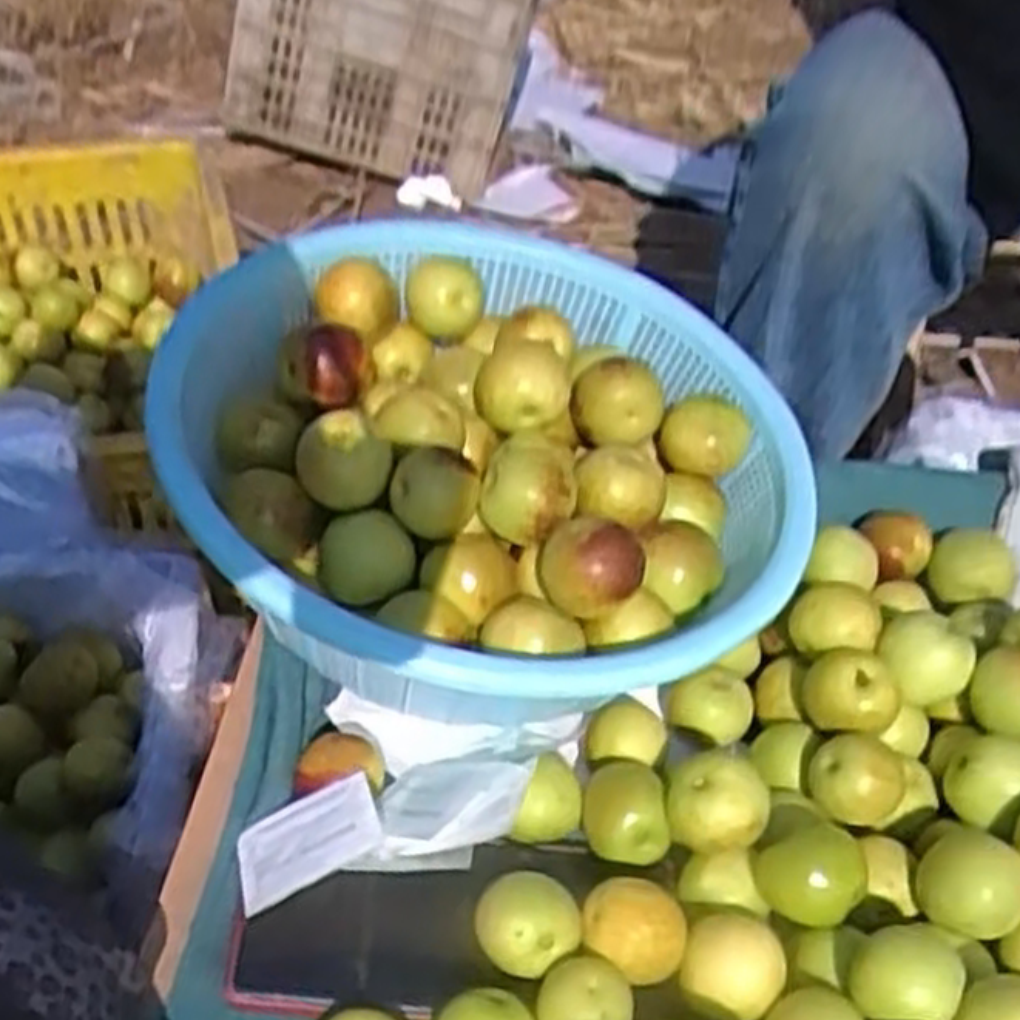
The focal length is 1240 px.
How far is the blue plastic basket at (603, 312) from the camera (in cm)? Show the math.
Endpoints: (154, 469), (814, 469)
True span ≈ 28.1 cm
Apparent span = 814 - 154 = 660 px
Distance from the camera = focal length * true span / apparent span = 1240 * 28.1 / 660 = 52.8 cm
